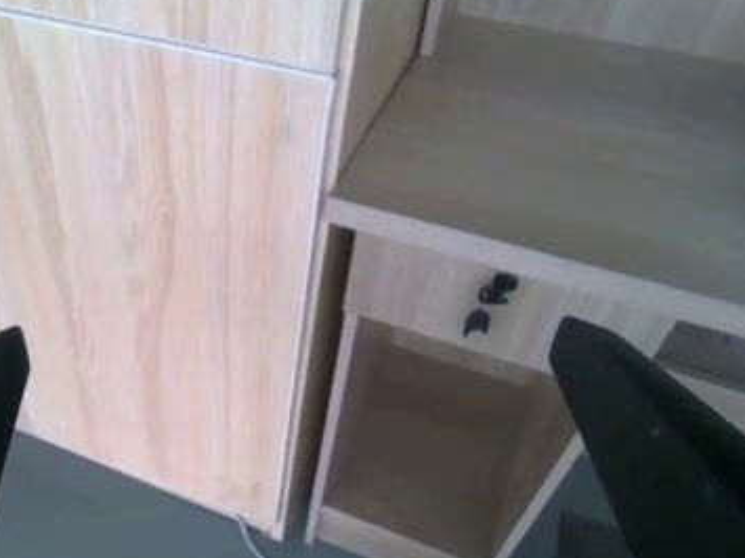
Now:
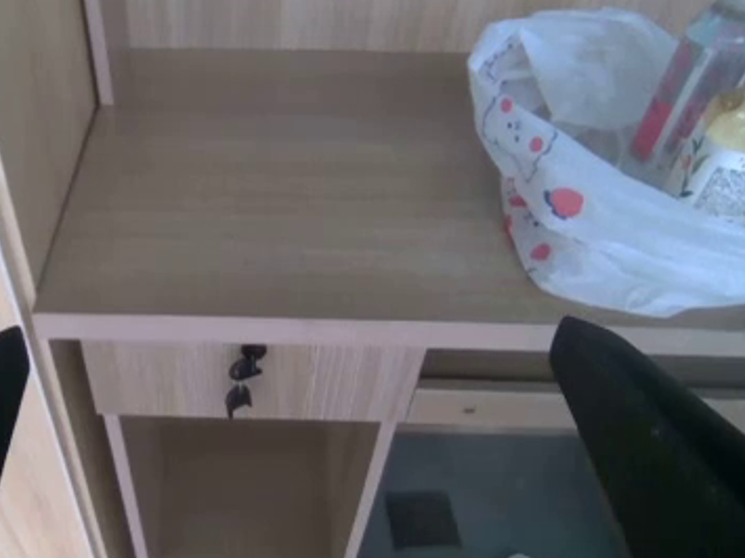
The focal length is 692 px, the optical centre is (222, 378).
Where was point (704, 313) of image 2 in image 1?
out of view
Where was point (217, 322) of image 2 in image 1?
[483, 242]
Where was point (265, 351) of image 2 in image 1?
[516, 284]
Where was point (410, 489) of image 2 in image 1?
[590, 516]
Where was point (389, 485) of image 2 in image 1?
[570, 501]
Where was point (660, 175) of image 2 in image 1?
out of view
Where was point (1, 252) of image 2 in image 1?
[325, 135]
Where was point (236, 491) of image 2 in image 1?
[418, 452]
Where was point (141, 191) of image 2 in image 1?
[440, 129]
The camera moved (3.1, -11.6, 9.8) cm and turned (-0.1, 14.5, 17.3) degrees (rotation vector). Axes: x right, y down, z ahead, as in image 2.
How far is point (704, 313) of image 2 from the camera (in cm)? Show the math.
Same point in image 1: out of view, so can't triangulate
Estimated depth ≈ 54.6 cm
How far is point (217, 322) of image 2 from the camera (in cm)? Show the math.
Same point in image 1: (483, 242)
Lens distortion: small
Corrected for the turn = (483, 242) rotated by (0.1, -14.5, -17.3) degrees = (251, 205)
Disparity in y = 205 - 322 = -117 px
Pixels from centre = 205 - 378 = -173 px
Depth = (focal length × move down - pixels from centre × move ahead) / disparity = (692 × (-11.6) - (-173) × 9.8) / (-117) = (-8027.2 - (-1695.4)) / (-117) = -6331.8 / (-117) = 54.1 cm
